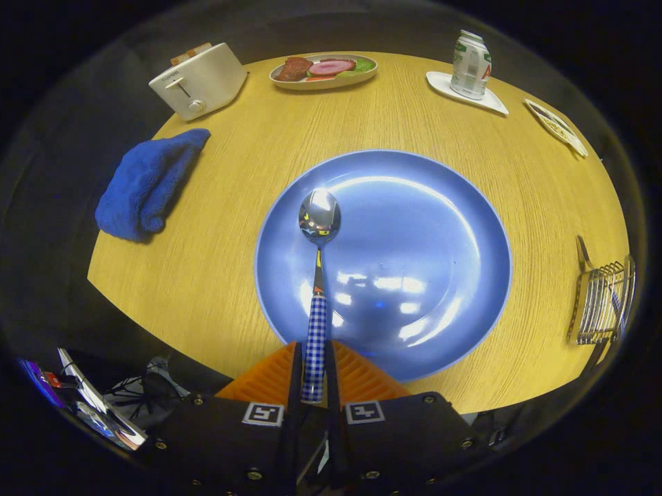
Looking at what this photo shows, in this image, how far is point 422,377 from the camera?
127 millimetres

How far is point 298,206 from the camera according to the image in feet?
0.615

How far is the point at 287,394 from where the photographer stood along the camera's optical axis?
7.6cm

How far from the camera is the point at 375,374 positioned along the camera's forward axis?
9.3cm

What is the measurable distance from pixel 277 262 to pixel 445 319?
144 mm

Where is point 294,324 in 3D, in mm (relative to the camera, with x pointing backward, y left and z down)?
(-162, 27, 66)

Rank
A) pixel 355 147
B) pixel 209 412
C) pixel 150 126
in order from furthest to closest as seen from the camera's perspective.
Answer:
1. pixel 150 126
2. pixel 355 147
3. pixel 209 412

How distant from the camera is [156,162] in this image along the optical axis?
201 mm

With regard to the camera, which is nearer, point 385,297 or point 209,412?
point 209,412

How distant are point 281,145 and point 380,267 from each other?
0.204 meters

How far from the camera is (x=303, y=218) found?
177 millimetres

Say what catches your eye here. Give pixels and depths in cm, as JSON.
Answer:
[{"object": "spoon", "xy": [317, 289], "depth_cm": 16.0}, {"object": "plate", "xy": [420, 275], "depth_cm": 16.8}]

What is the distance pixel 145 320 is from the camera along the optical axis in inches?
8.04

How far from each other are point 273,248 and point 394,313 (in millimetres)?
112

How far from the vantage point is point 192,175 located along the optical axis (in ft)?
0.852

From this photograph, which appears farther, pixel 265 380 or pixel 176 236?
pixel 176 236

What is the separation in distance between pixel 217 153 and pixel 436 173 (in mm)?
278

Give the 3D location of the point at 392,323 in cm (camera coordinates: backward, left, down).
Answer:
(-15.8, -4.7, 6.5)
